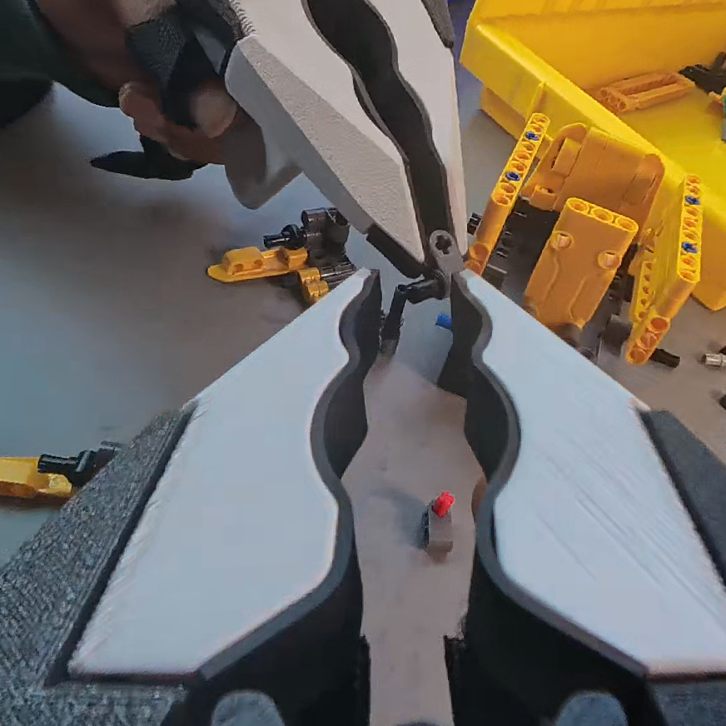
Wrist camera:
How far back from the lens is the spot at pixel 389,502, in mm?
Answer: Approximately 217 mm.
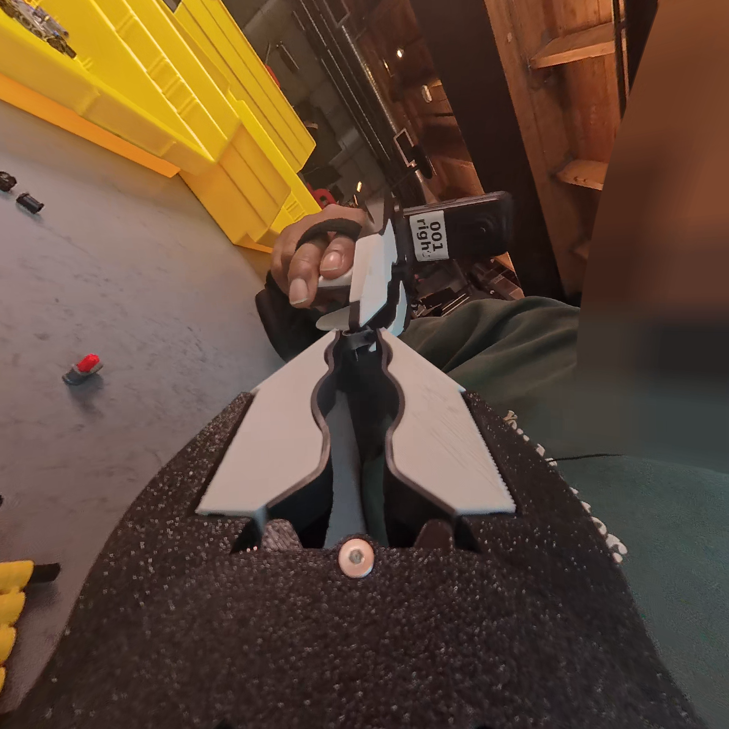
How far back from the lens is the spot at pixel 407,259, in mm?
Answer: Approximately 244 mm.
